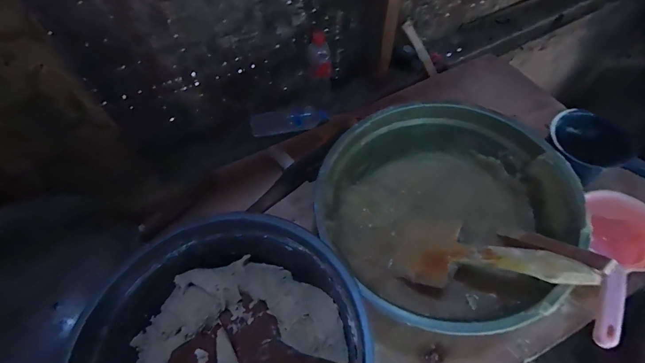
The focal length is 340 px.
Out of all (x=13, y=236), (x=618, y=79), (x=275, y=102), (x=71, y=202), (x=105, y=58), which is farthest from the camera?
(x=618, y=79)

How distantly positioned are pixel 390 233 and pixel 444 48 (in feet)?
2.506

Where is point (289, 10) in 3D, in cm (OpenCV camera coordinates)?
(-8.2, -42.0, 83.5)

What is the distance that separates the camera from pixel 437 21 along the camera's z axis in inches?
43.26

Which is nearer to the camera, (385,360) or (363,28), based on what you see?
(385,360)

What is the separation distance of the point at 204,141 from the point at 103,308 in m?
0.619

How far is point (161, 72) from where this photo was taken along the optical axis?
818 mm

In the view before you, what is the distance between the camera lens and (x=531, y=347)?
0.585 meters

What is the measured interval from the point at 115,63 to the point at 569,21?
5.000 ft

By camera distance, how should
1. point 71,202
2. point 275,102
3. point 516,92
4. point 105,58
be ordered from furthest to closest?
point 275,102 > point 516,92 > point 71,202 > point 105,58

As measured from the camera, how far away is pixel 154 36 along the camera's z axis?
741 mm

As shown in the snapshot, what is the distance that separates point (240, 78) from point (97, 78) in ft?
1.085

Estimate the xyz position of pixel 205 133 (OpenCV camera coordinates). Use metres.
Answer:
(-0.355, -0.145, 1.035)

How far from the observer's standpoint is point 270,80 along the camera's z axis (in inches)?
38.70

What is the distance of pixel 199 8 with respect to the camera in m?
0.744

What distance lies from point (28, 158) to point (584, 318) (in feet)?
3.760

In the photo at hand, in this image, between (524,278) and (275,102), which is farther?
(275,102)

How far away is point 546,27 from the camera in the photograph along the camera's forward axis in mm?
1206

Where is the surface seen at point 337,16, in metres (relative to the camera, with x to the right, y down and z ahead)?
(0.039, -0.439, 0.905)

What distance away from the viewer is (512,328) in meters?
0.458

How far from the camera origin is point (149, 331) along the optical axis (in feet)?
1.892

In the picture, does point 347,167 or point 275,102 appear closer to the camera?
point 347,167

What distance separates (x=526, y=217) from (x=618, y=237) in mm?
163
